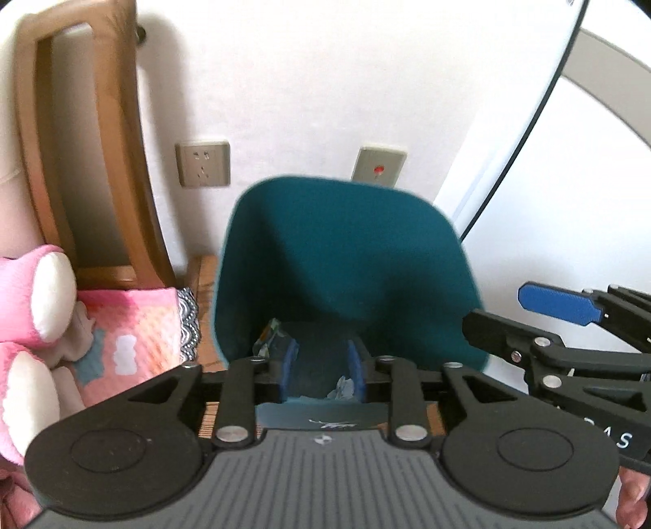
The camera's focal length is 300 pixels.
Which of the white panel at pixel column 570, row 228 and the pink blanket at pixel column 130, row 326 is the camera farther from?
Answer:
pink blanket
Which of the switch plate at pixel column 381, row 166 and the wall socket at pixel column 202, row 164 is the camera farther from?
Answer:
switch plate
Which of point column 187, row 99 and point column 112, row 404 is the camera farther from?
Answer:
point column 187, row 99
